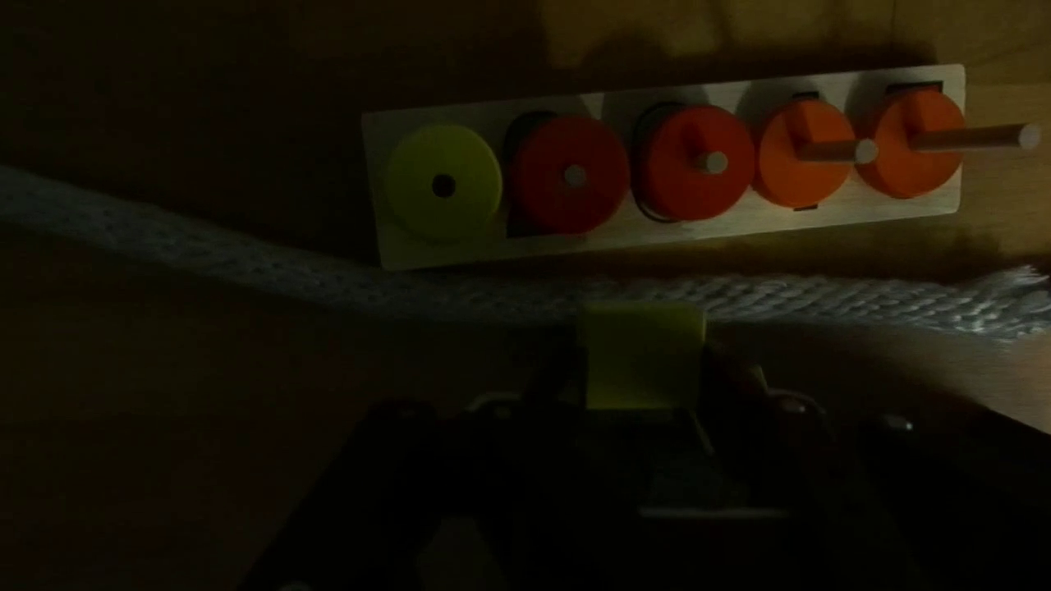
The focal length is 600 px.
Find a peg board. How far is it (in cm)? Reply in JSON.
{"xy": [401, 250], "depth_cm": 20.8}
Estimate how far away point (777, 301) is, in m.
0.222
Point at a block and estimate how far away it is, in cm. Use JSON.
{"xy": [644, 357], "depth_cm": 15.9}
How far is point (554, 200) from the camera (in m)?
0.189
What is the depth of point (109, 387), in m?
0.218
